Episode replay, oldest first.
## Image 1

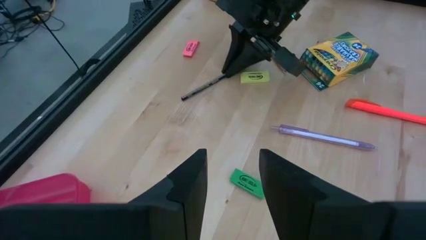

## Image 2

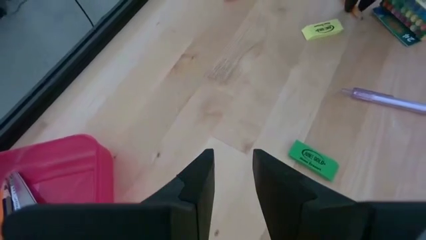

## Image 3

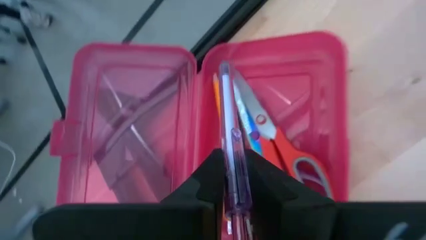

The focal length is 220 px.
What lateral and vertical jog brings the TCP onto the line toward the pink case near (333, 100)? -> right 0.108 m, up 0.002 m
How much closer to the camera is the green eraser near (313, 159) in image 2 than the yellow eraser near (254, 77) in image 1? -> 0.161 m
